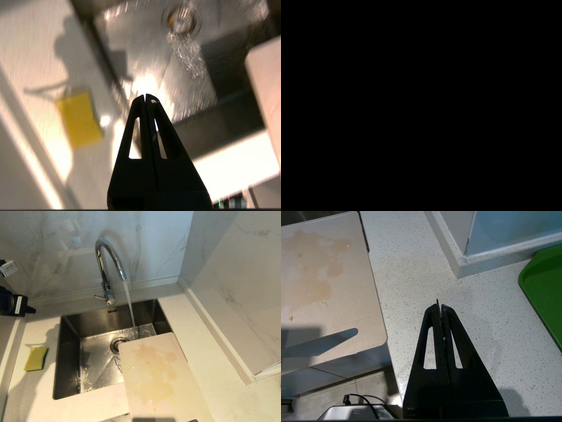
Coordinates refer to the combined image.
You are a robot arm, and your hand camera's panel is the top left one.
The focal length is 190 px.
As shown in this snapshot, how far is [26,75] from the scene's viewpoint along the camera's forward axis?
327 mm

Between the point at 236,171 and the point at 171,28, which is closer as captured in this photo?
the point at 236,171

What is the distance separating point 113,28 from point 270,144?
0.482 meters

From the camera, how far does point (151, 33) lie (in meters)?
0.572

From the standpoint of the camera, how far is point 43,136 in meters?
0.341

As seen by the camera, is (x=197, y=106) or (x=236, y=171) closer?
(x=236, y=171)

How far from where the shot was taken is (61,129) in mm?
343

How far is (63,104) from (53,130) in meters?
0.057

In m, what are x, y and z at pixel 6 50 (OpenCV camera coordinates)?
(-0.232, -0.095, 0.320)

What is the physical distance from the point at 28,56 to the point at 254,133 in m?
0.448

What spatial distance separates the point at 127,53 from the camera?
574mm

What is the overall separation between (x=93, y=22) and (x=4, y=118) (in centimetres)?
36.0

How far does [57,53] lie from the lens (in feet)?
1.082

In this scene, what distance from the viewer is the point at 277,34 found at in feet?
1.820

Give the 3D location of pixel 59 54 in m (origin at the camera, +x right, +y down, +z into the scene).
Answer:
(-0.143, -0.089, 0.330)

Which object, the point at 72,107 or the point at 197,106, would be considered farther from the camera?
the point at 197,106

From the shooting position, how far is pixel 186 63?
588 mm

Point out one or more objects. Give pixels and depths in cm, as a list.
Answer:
- sponge (79, 118): 32.9 cm
